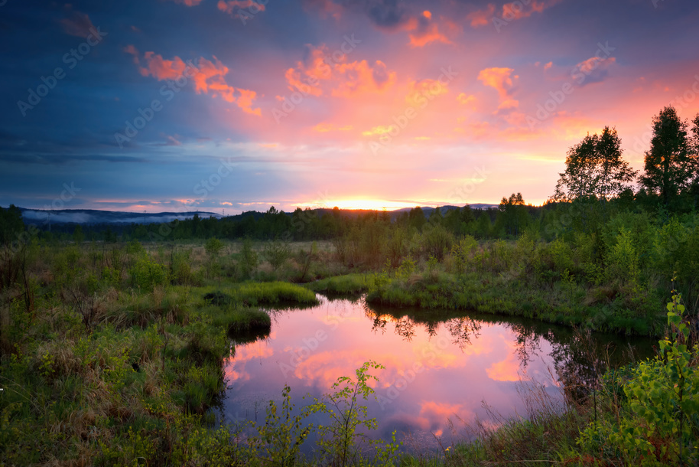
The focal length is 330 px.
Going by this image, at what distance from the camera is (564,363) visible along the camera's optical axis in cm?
984

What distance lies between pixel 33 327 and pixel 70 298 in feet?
10.8

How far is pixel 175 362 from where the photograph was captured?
8618 millimetres

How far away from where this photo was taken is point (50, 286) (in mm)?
11876

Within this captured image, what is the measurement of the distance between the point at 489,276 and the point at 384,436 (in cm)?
1421

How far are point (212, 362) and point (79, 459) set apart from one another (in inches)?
207

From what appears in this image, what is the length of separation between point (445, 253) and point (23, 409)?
22485mm

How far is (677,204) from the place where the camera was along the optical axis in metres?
23.6

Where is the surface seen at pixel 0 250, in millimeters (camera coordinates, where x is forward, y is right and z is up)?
(9981, -10166, -515)

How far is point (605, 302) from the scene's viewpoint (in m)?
13.5

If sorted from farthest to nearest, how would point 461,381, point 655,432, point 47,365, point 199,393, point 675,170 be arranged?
point 675,170 → point 461,381 → point 199,393 → point 47,365 → point 655,432

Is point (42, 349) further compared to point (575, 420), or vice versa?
point (42, 349)

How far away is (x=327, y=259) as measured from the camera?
2873 cm

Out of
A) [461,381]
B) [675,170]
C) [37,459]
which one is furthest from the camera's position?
[675,170]

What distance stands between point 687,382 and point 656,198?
31902 millimetres

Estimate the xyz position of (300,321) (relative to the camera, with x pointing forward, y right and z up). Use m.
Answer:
(15.45, -2.23, -4.14)

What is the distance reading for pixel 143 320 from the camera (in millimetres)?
10912

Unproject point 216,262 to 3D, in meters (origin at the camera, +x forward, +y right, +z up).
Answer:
(23.05, -9.15, -2.06)

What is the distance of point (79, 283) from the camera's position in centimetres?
1236

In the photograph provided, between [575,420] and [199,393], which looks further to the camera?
[199,393]

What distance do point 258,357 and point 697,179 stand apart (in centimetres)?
3563

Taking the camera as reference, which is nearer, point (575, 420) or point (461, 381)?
point (575, 420)

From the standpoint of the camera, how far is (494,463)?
12.1 ft
